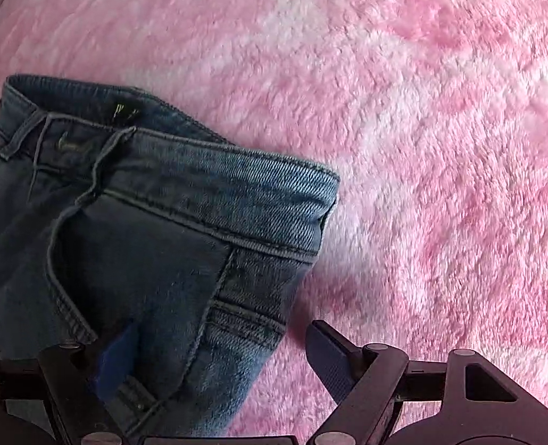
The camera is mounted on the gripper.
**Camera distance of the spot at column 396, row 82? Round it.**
17 centimetres

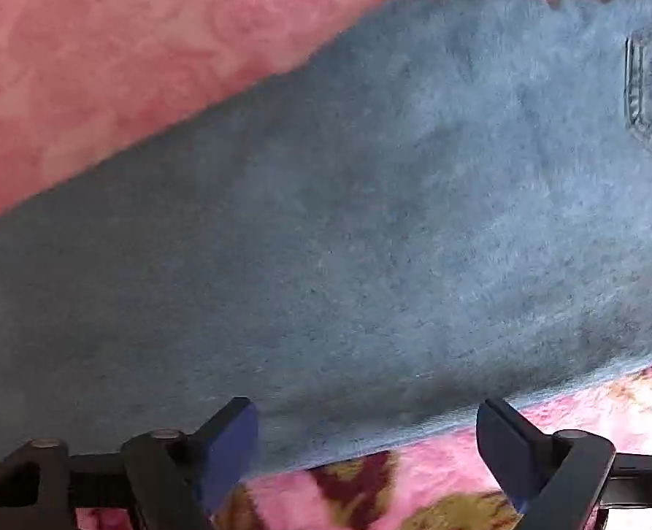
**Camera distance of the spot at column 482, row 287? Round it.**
26 centimetres

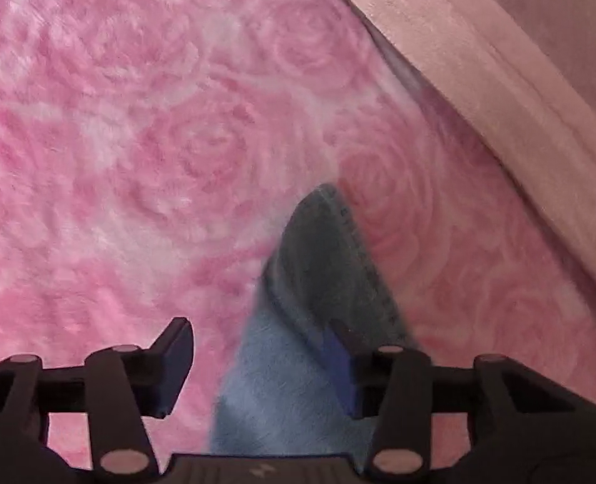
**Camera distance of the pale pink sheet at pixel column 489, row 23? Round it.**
31 centimetres

